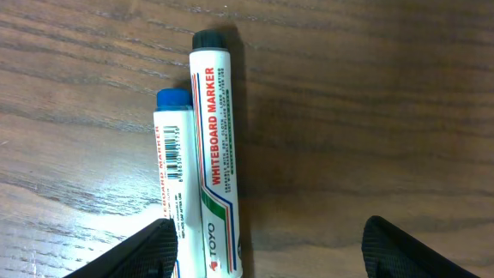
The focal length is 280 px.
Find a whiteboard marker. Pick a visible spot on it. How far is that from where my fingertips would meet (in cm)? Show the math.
Where the fingertips would meet: at (266, 238), depth ≈ 9.5 cm
Whiteboard marker: at (209, 56), depth ≈ 10.6 cm
Forward = object depth - fingertip depth = 10.6 - 9.5 = 1.1 cm
Right of the fingertips ≈ -2.2 cm
Down from the fingertips ≈ -6.5 cm
Total distance = √(forward² + right² + down²) = √(1.1² + (-2.2)² + (-6.5)²) = 6.9 cm
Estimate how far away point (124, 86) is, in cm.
12.3
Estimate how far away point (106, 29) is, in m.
0.121
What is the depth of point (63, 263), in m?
0.126
